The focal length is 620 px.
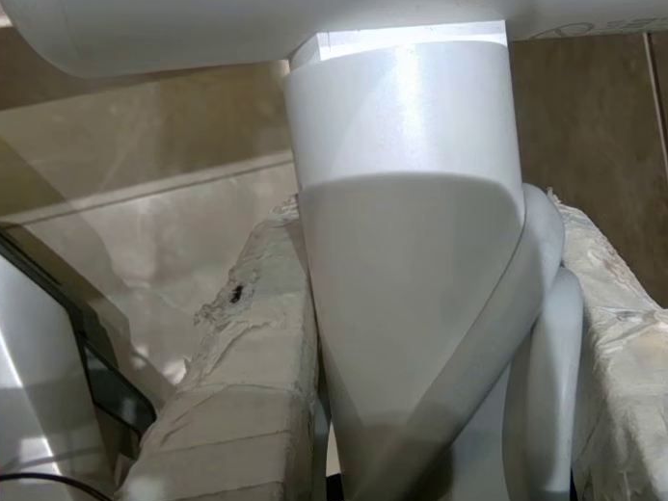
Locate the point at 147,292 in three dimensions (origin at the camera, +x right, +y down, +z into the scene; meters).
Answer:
(-0.230, 0.053, 0.794)

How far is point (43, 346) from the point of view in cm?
56.9

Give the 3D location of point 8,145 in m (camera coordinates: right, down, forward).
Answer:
(-0.379, -0.123, 0.753)

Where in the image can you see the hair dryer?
(405, 310)

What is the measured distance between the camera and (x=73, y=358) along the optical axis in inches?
23.00

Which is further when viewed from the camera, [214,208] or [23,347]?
[214,208]

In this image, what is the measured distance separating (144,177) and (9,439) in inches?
13.63

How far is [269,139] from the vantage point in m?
0.811

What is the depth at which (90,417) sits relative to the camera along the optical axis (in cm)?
58.5

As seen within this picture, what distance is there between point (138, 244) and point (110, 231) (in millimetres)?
36

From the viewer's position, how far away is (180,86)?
2.585 feet

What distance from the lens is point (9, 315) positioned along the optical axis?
555 millimetres

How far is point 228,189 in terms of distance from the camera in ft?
2.639

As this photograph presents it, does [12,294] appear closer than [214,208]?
Yes

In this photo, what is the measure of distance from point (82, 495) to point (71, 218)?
0.343 metres

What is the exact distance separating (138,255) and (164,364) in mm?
141

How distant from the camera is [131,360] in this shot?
2.610ft
